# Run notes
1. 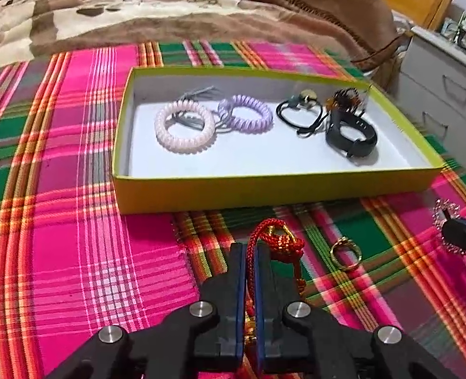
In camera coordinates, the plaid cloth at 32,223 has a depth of 161 millimetres.
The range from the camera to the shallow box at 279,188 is 190 millimetres.
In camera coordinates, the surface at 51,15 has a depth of 568 millimetres.
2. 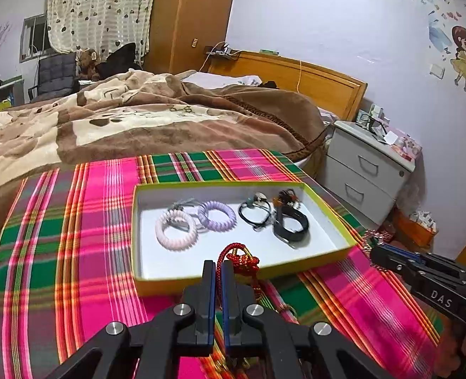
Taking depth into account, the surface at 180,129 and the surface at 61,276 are 627 millimetres apart.
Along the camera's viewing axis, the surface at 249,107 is 1006 millimetres out.
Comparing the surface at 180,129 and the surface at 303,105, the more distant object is the surface at 303,105.
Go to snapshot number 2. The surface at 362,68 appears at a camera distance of 1040 millimetres.
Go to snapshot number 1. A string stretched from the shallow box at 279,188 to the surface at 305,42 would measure 606 millimetres.
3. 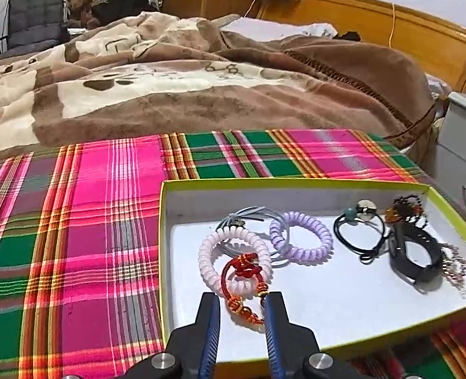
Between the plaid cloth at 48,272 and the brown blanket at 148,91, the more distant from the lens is the brown blanket.
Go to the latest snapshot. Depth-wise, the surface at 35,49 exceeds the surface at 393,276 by 1330 millimetres.
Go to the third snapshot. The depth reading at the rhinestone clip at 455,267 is 223 millimetres.
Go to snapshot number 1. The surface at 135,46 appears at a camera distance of 363 millimetres.
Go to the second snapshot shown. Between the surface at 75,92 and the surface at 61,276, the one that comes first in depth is the surface at 61,276.
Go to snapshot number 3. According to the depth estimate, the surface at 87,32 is 1174 millimetres from the camera.
